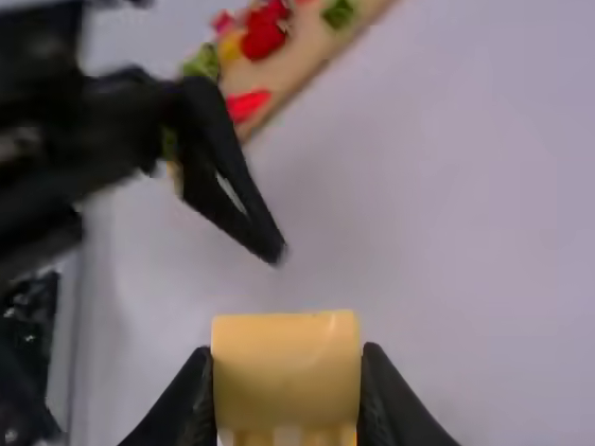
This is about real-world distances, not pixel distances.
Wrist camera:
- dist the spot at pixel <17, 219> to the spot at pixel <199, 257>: 0.230 meters
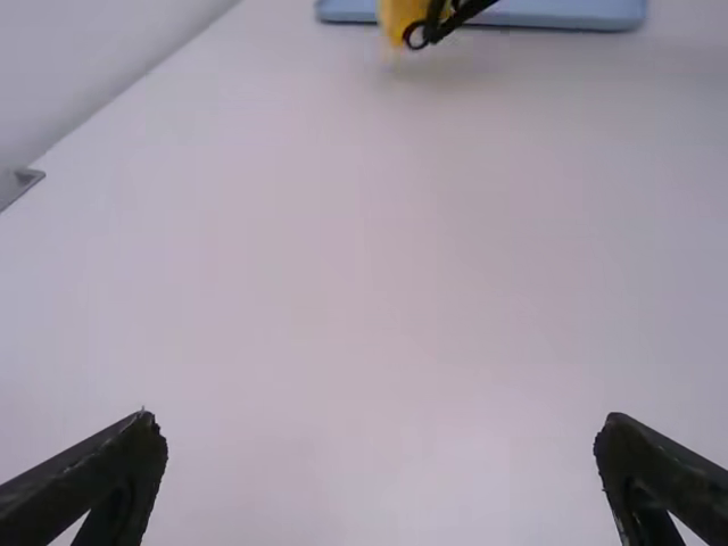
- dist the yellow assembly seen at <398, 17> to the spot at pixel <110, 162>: 0.286 meters
